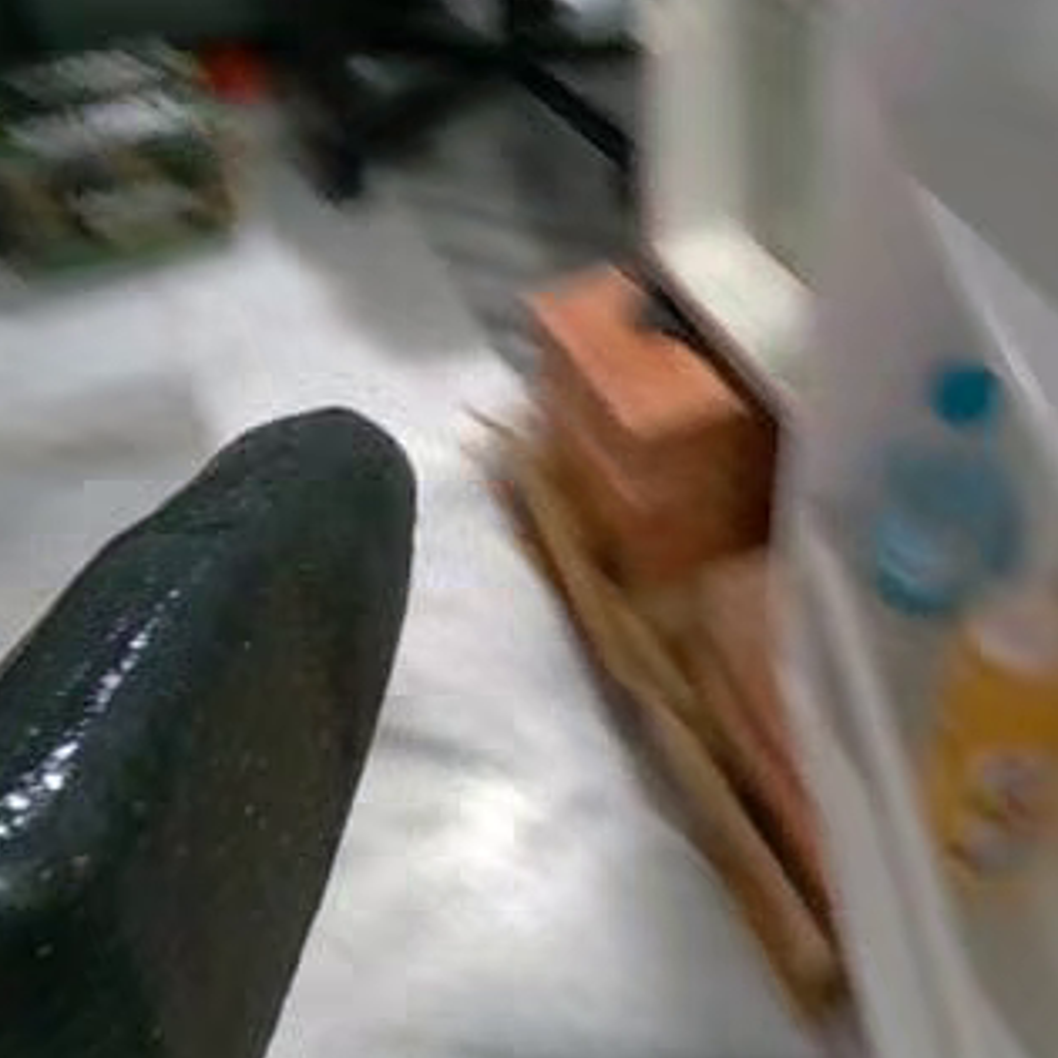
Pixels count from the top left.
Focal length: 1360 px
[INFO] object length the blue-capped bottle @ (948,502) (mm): 106
